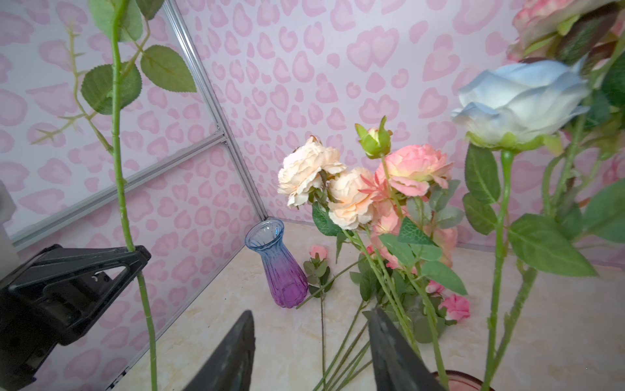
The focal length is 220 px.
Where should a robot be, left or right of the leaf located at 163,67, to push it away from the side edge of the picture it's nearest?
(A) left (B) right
(A) left
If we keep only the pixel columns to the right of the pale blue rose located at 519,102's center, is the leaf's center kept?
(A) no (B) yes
(A) no
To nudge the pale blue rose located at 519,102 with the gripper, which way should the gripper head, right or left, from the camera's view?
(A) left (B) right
(B) right
